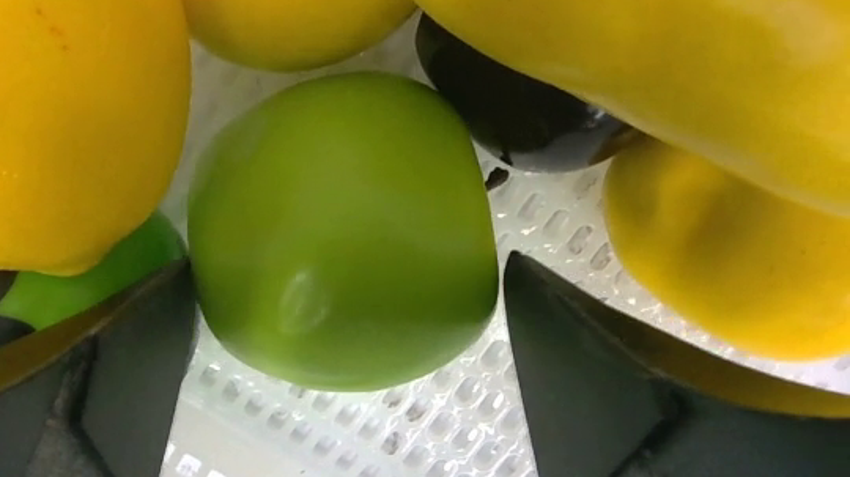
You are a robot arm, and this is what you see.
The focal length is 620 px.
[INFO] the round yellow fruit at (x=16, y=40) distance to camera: 9.0 centimetres
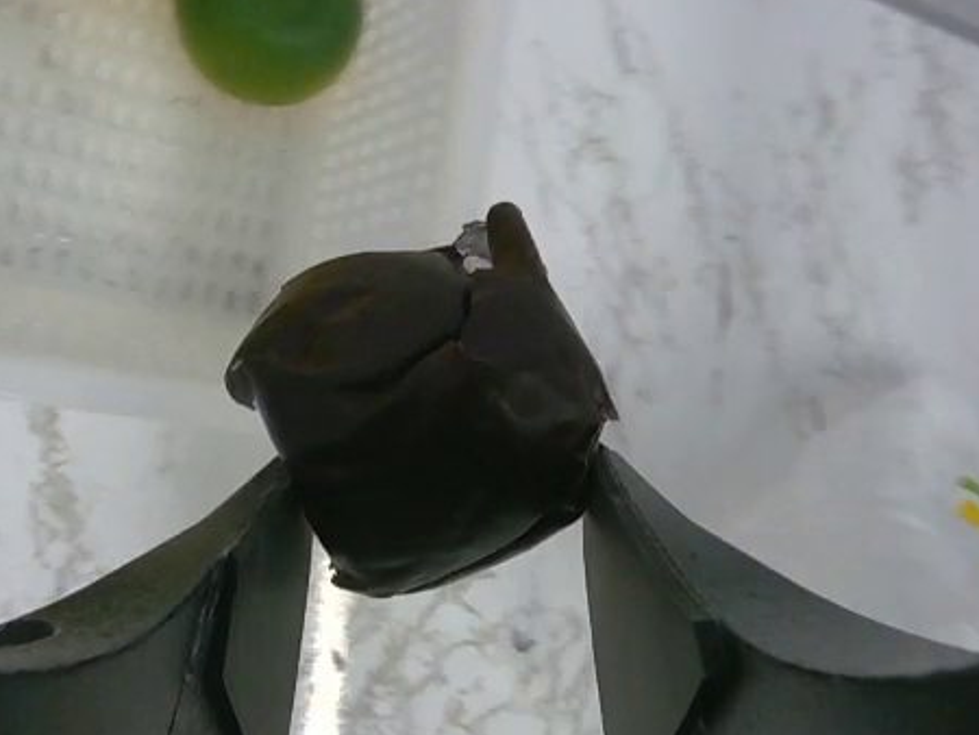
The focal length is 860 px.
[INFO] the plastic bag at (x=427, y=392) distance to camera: 12.6 centimetres
